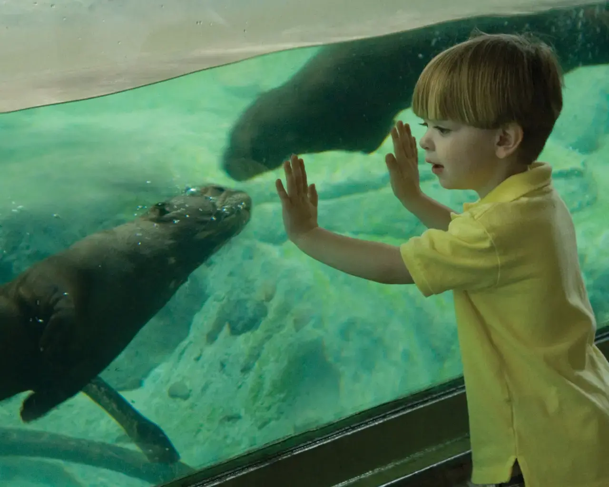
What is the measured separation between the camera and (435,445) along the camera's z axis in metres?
1.65

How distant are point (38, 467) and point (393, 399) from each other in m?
1.04

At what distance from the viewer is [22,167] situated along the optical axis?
1.53m

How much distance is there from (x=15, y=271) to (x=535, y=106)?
1.34 m

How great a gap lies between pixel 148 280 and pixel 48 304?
30 centimetres

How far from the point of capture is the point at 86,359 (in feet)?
5.22

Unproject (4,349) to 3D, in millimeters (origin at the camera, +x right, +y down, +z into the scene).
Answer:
(-767, 271, 1446)

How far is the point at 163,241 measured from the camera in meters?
1.74

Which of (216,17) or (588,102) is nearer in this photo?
(216,17)

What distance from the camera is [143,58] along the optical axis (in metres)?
1.46

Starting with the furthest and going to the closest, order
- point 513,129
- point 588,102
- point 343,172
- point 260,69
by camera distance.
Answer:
1. point 588,102
2. point 343,172
3. point 260,69
4. point 513,129

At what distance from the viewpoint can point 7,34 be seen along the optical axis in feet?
4.03

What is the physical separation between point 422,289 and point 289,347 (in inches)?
43.5

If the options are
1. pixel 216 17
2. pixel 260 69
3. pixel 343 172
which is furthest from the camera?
pixel 343 172

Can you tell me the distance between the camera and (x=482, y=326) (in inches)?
39.4

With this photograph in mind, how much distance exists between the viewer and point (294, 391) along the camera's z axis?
74.5 inches

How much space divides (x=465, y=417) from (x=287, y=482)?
1.91ft

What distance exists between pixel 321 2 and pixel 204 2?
0.41m

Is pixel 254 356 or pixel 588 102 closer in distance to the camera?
pixel 254 356

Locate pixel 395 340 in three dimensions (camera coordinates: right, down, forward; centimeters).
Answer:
(34, 37, 213)

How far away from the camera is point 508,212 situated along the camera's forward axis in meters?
0.90

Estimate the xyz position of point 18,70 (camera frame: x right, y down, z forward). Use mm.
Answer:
(-659, -400, 1306)

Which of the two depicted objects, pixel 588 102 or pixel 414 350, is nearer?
pixel 414 350
